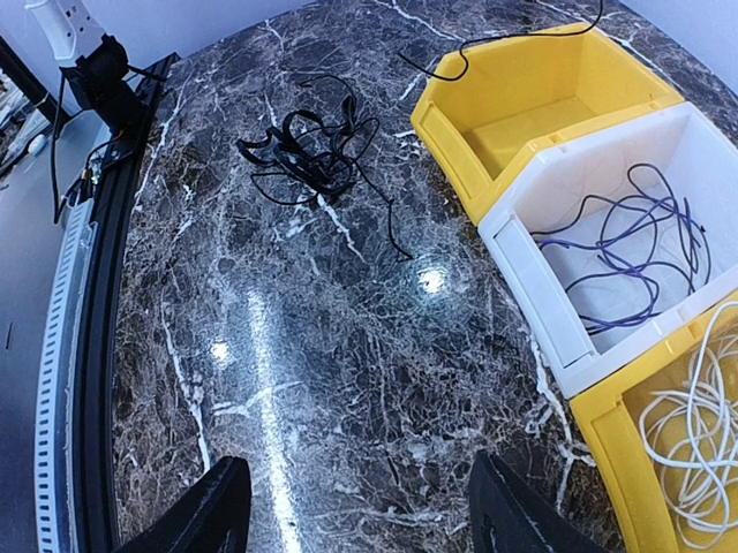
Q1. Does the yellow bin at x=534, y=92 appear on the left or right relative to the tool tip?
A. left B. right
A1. B

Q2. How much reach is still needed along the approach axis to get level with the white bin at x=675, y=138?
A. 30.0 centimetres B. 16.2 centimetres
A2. B

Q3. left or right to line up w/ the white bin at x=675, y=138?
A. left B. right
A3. B

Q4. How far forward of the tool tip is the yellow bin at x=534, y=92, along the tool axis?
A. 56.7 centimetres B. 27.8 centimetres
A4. B

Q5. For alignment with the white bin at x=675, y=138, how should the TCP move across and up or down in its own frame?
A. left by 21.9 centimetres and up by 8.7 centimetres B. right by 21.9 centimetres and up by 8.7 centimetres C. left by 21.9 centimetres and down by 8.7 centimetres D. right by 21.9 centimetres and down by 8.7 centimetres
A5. B

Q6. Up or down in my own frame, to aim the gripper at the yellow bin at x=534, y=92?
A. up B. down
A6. A

